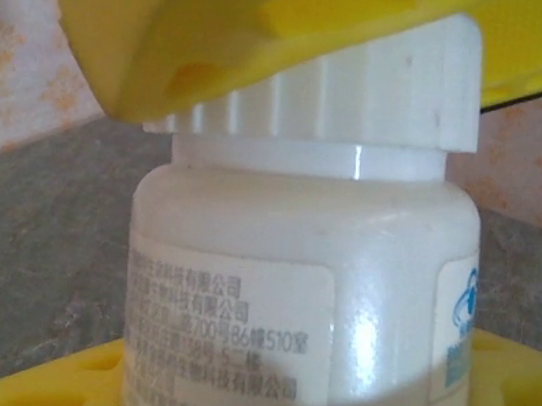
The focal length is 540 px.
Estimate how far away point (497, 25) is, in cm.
8.1
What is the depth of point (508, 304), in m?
0.411
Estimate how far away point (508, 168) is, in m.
0.603
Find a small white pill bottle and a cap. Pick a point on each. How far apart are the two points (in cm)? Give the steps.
Small white pill bottle: pixel (290, 275), depth ≈ 5.2 cm
Cap: pixel (318, 97), depth ≈ 5.4 cm
Difference in the image plane ≈ 1.8 cm
Depth difference = 5.4 - 5.2 = 0.2 cm
Distance = sqrt(difference in the image plane^2 + depth difference^2) = sqrt(1.8^2 + 0.2^2) = 1.8 cm
